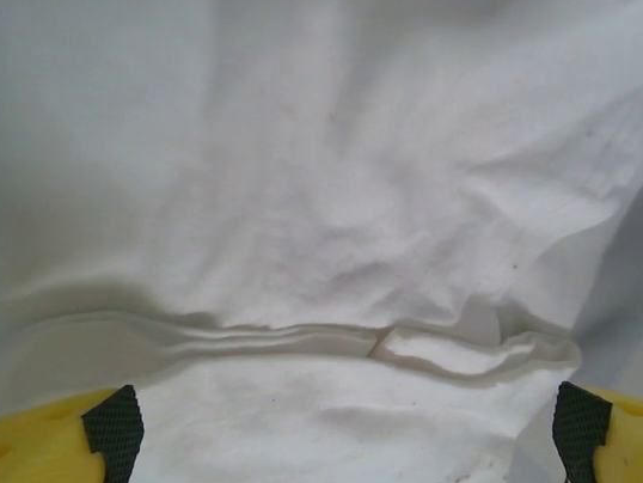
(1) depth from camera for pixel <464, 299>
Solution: 199mm
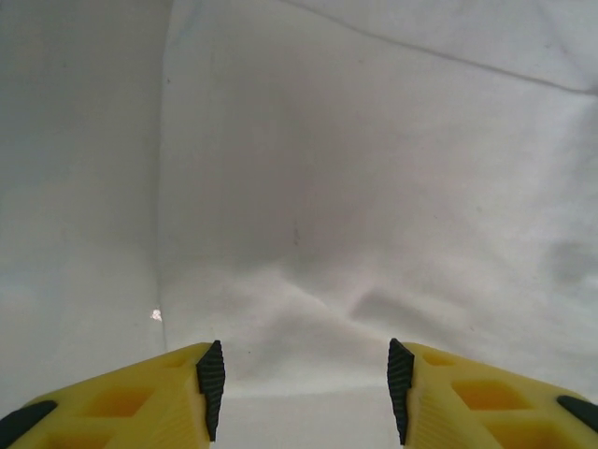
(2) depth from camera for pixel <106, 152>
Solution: 120mm
